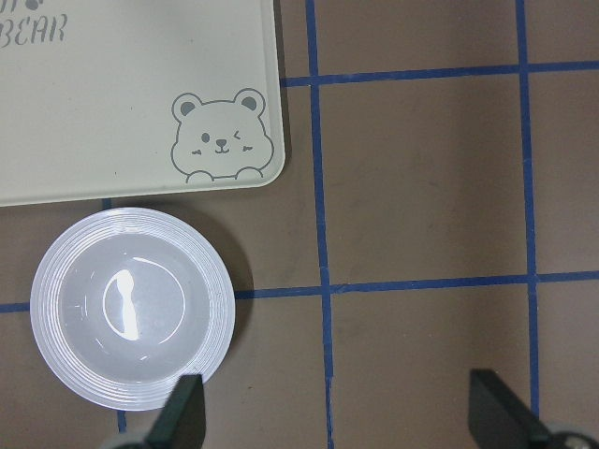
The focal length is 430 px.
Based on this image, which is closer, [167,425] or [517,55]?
[167,425]

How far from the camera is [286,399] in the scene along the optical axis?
505 millimetres

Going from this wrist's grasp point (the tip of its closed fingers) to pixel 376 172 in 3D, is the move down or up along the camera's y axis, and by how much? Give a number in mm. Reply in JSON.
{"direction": "up", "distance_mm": 116}

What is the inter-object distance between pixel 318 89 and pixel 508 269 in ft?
0.98

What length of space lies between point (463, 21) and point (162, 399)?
540 millimetres

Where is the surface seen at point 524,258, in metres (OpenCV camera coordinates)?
(0.253, 0.043, 0.497)

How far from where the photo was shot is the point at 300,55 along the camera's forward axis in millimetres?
486

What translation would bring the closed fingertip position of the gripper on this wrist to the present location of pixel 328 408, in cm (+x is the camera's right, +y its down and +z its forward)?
(1.6, 15.8, 34.6)

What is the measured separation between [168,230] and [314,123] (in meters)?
0.20

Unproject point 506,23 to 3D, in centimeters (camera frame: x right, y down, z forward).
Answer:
(22.7, -22.3, 48.5)

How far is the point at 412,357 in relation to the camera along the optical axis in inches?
19.78

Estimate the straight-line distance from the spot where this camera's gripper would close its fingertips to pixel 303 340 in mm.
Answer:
351

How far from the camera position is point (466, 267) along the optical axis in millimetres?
498

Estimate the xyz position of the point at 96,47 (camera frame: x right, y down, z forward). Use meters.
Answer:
(-0.233, -0.195, 0.483)

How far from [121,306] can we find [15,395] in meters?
0.17

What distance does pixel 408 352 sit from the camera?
1.647 ft

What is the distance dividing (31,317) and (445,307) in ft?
1.51

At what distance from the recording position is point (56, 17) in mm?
481

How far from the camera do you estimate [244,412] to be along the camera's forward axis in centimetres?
50.6

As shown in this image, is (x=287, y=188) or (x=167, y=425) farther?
(x=287, y=188)

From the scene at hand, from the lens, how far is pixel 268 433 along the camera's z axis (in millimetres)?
507

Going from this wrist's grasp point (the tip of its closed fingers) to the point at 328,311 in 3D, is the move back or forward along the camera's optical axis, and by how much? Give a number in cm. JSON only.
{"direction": "forward", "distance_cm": 34.0}

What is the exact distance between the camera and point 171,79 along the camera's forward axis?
1.591ft

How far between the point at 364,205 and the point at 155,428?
0.40m
